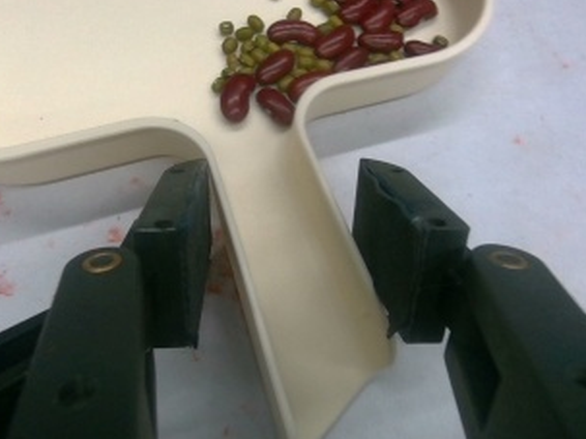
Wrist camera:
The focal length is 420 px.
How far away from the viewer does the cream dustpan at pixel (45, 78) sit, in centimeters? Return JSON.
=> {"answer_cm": 12.6}
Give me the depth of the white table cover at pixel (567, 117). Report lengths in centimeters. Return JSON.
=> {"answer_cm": 14.1}
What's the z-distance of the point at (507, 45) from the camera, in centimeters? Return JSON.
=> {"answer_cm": 15.0}
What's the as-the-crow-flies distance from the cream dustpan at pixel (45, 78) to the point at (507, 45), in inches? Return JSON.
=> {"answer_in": 6.0}
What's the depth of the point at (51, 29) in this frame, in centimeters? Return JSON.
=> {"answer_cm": 13.2}
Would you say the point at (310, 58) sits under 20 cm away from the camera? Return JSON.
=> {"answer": true}
